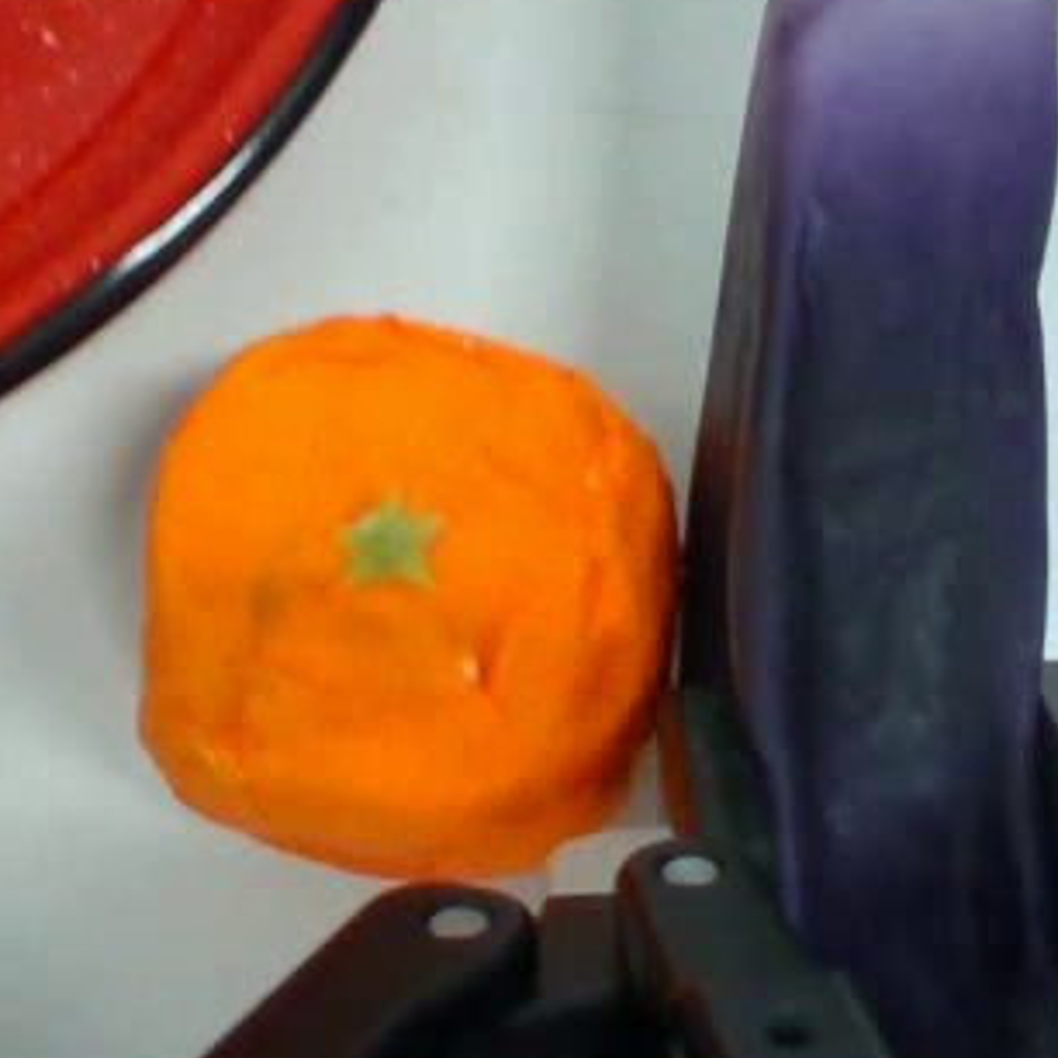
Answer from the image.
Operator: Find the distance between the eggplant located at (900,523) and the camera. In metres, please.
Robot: About 0.183 metres from the camera.
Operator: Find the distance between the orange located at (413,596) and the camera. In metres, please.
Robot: About 0.194 metres from the camera.
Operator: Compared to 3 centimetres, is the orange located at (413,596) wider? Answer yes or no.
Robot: Yes.
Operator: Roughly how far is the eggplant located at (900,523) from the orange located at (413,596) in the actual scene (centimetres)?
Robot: Roughly 4.5 centimetres.
